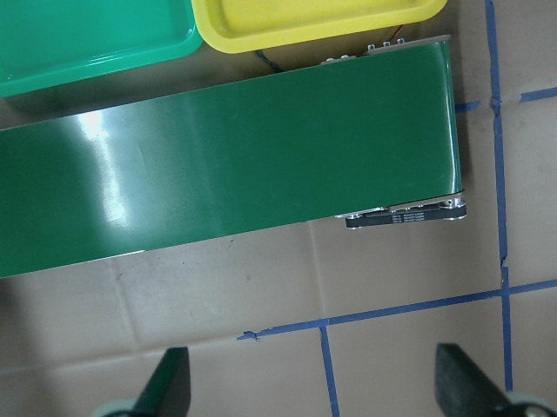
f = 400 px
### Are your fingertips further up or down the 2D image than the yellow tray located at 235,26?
In the 2D image, the fingertips appear further down.

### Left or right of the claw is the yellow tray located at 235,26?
Confirmed: left.

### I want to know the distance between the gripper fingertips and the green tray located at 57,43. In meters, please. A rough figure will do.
About 0.45 meters from the green tray located at 57,43.

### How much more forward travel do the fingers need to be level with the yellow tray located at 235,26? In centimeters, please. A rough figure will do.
The yellow tray located at 235,26: 30 centimeters.

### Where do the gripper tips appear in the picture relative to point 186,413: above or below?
In the picture, the gripper tips are above point 186,413.

